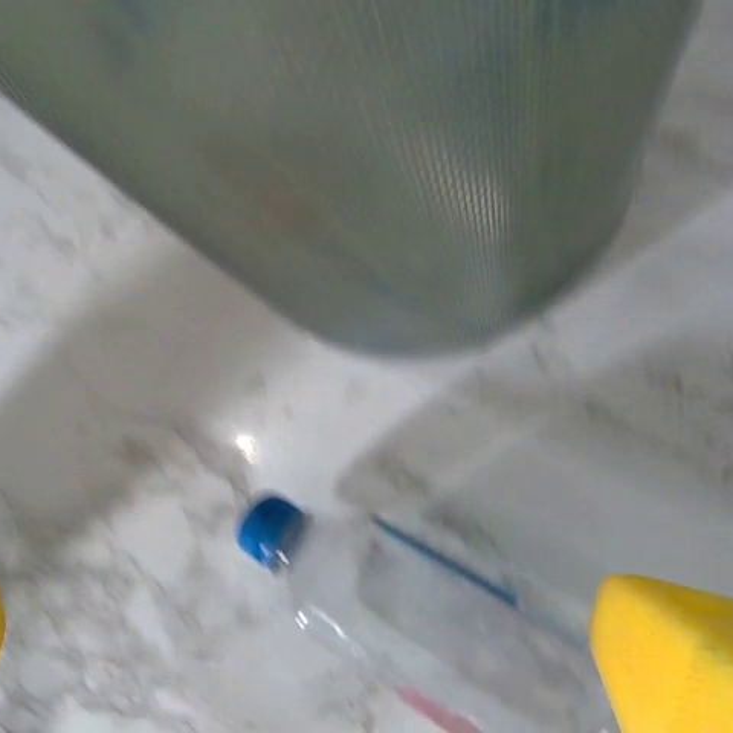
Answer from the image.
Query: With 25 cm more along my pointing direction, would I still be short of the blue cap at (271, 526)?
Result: no
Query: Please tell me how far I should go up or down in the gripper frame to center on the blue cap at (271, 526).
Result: 10.0 cm down
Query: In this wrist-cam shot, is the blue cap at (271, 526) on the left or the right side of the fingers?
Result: left
